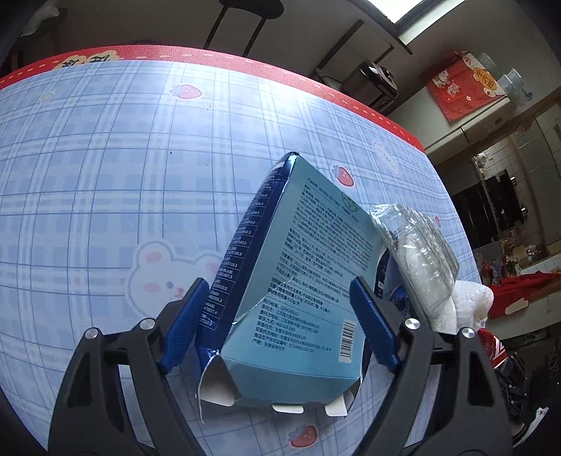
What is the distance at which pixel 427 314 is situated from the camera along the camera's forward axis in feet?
0.462

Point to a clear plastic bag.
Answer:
[414,260]

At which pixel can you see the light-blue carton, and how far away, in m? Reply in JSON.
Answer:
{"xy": [298, 281], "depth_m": 0.116}

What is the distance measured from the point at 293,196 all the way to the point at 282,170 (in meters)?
0.018

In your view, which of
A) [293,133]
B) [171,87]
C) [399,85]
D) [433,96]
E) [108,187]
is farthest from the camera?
[399,85]

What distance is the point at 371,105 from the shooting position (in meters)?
0.946

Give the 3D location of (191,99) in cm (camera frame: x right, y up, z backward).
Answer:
(-8.0, 11.2, -15.7)

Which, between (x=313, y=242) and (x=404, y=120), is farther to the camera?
(x=404, y=120)

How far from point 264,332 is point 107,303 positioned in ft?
0.294

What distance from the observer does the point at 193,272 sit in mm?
118

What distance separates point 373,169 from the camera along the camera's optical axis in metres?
0.259

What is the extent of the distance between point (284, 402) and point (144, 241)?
122mm

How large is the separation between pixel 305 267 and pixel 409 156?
1.222 feet

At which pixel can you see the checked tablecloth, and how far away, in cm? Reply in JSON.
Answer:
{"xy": [105, 175], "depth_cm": 10.5}

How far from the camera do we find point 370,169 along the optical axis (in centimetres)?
25.3

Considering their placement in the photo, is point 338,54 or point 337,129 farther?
point 338,54

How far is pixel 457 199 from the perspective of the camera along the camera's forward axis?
2467 millimetres

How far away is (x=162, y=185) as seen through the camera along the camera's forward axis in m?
0.125

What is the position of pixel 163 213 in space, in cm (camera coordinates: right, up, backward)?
(-7.3, 0.7, -12.0)

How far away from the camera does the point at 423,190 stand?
0.339 m
